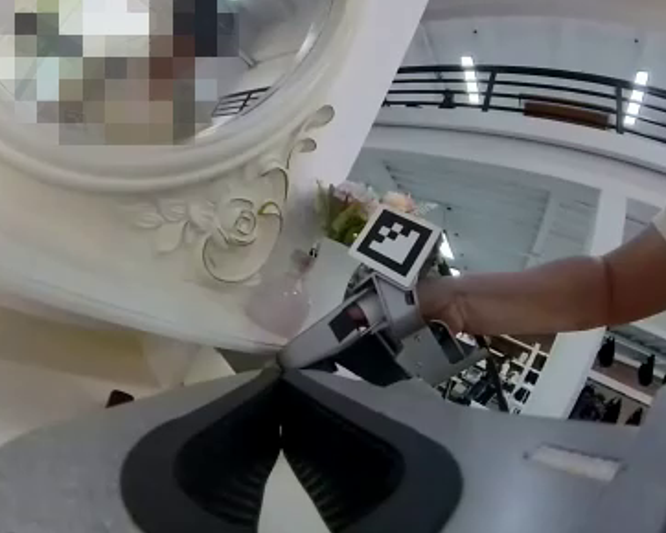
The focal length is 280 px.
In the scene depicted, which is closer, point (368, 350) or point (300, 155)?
point (368, 350)

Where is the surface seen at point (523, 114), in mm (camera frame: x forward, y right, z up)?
(2144, 1783, 1297)

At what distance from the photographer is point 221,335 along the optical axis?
0.24 metres

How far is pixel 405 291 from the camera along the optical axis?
0.24 meters

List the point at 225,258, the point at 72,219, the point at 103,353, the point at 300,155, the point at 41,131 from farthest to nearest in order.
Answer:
the point at 300,155 > the point at 225,258 > the point at 103,353 > the point at 72,219 > the point at 41,131

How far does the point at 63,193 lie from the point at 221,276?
0.22m

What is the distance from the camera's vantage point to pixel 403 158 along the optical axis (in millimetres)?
2797

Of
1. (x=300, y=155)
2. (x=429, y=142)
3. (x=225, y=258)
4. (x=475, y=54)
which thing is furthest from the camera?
(x=475, y=54)

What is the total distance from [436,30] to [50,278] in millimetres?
4879

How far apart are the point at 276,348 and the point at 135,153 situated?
251 mm

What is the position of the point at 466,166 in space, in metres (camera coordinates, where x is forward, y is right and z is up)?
(2.371, 1.226, 0.868)

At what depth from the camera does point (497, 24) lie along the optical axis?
8.849ft

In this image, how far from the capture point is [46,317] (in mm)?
192

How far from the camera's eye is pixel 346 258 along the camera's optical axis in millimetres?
447

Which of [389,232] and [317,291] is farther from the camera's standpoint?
[317,291]

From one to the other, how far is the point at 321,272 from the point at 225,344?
231 millimetres

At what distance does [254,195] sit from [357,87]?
31.7 cm

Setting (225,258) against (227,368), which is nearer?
(227,368)

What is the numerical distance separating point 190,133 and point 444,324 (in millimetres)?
321

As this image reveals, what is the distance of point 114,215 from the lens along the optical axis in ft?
0.74

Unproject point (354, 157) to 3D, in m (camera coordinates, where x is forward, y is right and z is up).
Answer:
(0.559, 0.049, 0.227)

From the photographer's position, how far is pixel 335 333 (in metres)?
0.26

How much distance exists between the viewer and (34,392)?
127 millimetres
